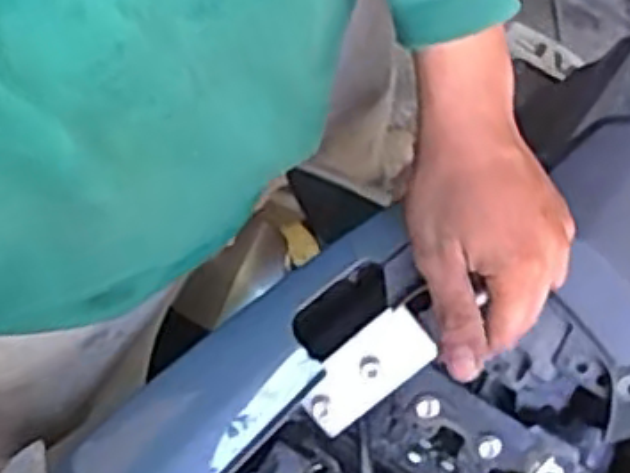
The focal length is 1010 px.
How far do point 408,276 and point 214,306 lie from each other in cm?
42.3

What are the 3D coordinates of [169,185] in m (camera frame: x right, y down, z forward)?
(-0.064, -0.022, 0.447)

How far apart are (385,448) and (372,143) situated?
30.8cm

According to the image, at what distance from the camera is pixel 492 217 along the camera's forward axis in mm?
509

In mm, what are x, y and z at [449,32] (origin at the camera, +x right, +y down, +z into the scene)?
(67, -102, 516)

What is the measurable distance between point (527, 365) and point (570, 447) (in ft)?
0.183

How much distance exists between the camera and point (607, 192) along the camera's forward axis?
0.588m

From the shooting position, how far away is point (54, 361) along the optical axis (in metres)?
0.628

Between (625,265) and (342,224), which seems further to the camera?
(342,224)

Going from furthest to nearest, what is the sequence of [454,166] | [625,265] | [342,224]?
1. [342,224]
2. [625,265]
3. [454,166]

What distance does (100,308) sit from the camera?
603mm

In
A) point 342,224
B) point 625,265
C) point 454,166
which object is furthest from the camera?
point 342,224

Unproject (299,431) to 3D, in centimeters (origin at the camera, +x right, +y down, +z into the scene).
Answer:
(-1.0, 13.1, 67.3)

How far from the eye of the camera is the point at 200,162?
464 mm

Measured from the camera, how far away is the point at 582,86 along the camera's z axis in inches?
31.01

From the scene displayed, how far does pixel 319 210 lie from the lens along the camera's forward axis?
2.327 feet

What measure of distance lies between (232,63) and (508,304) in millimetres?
193

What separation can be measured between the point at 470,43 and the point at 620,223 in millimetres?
148

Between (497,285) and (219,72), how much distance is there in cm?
18.5

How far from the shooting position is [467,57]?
20.40 inches

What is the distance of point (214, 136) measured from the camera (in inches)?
18.08
